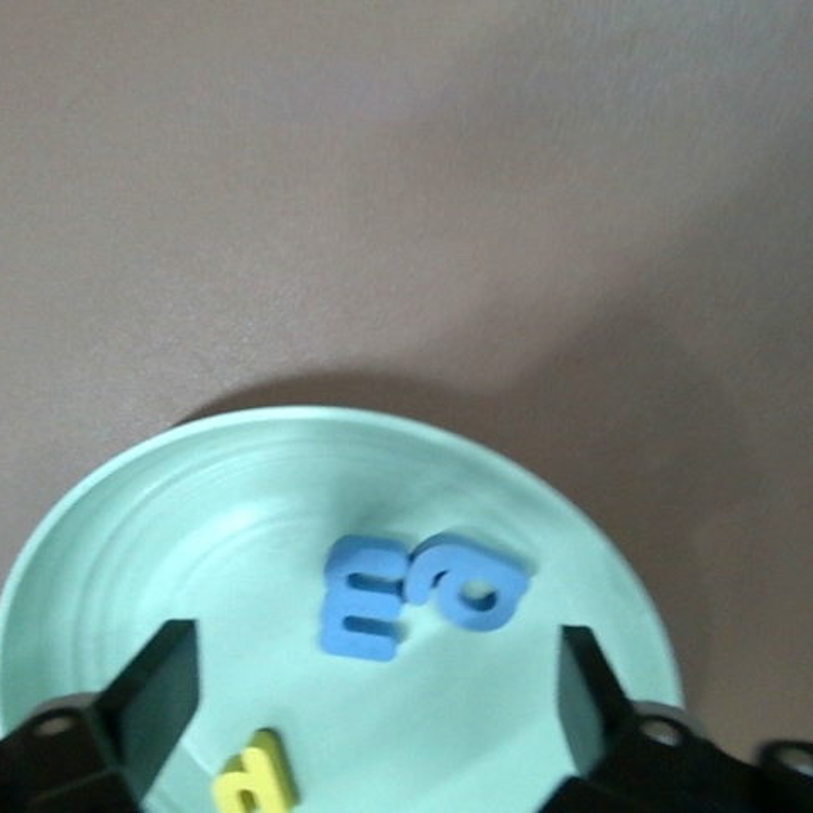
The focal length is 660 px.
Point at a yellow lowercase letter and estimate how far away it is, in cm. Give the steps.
Pixel: (256, 781)
Edge pixels: (221, 771), (288, 771)
Span in pixels = 288 - 221 = 67 px
Actual span ≈ 2.2 cm
Depth = focal length · actual span / span in pixels = 660 · 2.2 / 67 = 21.7 cm
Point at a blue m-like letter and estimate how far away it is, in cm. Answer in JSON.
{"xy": [361, 597], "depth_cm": 19.4}
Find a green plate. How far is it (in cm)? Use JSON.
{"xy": [131, 527], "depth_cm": 19.6}
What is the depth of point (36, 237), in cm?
18.7
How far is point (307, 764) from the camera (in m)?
0.218
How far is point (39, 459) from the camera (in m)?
0.203
